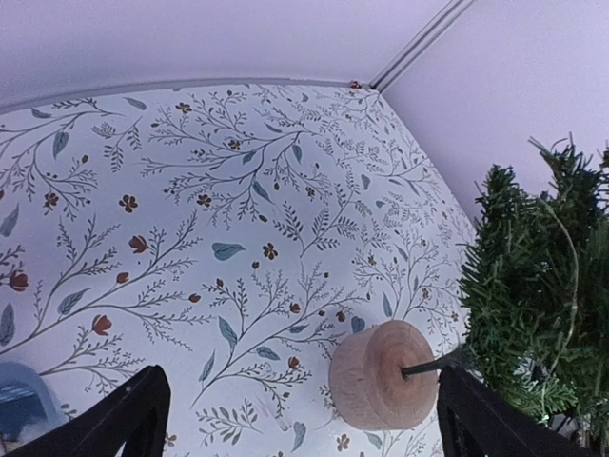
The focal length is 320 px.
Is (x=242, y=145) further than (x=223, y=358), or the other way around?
(x=242, y=145)

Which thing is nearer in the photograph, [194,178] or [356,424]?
[356,424]

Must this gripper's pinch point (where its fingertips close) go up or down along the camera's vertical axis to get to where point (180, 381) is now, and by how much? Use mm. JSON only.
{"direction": "down", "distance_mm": 66}

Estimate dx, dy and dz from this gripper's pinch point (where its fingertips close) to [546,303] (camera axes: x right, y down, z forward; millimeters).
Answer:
(124, -12, 35)

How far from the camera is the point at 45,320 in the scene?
0.175 metres

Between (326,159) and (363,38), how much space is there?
27.8 centimetres

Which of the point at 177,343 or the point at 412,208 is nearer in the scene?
the point at 177,343

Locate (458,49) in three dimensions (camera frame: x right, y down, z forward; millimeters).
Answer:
(343, -383, 584)

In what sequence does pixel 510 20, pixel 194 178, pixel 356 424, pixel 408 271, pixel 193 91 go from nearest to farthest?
pixel 356 424 → pixel 194 178 → pixel 193 91 → pixel 408 271 → pixel 510 20

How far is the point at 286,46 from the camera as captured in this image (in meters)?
0.442

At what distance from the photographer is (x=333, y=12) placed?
1.374ft

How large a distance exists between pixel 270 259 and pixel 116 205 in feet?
0.504

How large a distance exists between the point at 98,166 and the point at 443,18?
27.68 inches

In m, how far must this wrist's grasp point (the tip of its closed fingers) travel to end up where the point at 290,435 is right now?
0.191

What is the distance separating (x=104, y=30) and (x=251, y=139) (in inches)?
8.42

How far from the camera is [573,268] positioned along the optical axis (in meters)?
0.117

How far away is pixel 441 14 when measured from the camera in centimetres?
55.5

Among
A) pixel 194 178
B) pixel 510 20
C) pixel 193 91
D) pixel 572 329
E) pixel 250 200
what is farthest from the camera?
pixel 510 20

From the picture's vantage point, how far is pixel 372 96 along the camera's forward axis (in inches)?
25.72

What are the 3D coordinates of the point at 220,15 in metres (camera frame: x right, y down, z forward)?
(-0.095, -0.245, 0.320)

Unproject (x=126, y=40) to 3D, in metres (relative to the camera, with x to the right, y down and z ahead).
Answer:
(-0.186, -0.195, 0.272)

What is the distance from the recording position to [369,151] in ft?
1.707

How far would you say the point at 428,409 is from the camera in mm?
267

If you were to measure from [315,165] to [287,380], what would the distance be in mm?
271

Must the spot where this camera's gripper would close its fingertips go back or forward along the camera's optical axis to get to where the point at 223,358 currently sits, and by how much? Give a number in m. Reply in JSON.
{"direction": "forward", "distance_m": 0.147}

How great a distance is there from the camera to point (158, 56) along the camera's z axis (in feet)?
1.058

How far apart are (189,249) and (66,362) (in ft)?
0.463
